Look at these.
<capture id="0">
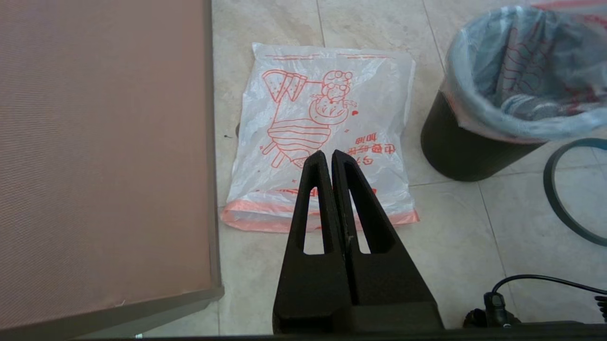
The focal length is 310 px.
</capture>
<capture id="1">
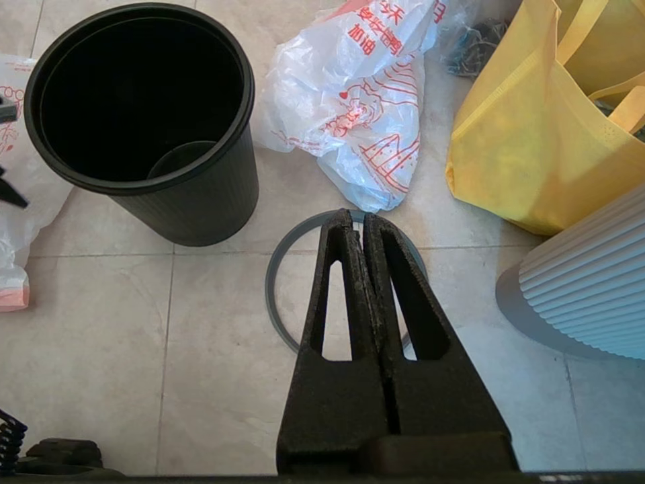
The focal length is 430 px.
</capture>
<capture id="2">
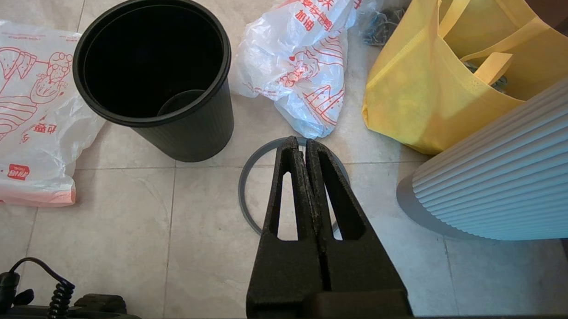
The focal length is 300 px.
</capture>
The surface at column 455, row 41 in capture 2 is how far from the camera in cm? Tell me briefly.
I'd say 52.9 cm.
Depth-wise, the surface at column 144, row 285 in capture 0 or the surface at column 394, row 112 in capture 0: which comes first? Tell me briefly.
The surface at column 144, row 285 in capture 0.
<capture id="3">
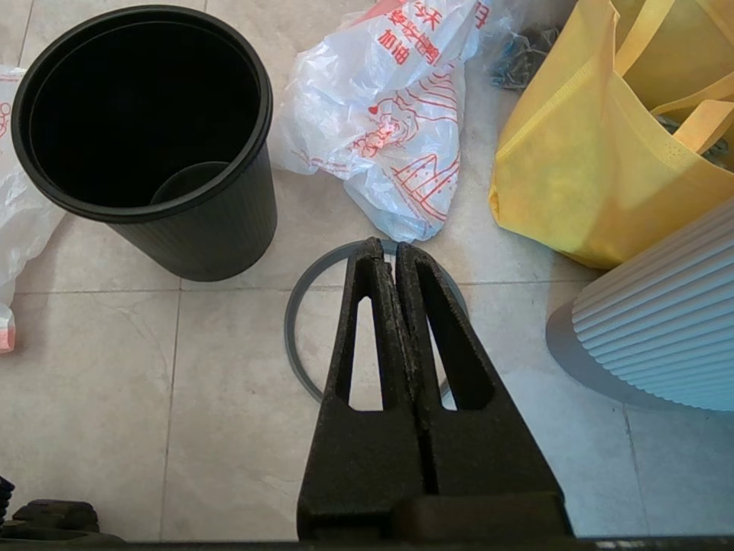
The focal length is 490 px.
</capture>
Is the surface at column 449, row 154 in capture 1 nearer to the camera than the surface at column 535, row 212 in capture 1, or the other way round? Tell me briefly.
The surface at column 535, row 212 in capture 1 is closest.
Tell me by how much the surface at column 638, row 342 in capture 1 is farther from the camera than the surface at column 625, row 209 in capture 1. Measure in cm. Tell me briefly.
Roughly 8.6 cm farther from the camera.
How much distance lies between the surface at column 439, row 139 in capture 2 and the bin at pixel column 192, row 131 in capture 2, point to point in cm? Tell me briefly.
46.9 cm
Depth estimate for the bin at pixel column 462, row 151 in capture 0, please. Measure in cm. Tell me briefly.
It's roughly 60.2 cm from the lens.
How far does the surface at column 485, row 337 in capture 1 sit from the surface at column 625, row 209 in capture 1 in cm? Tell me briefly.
~32.3 cm
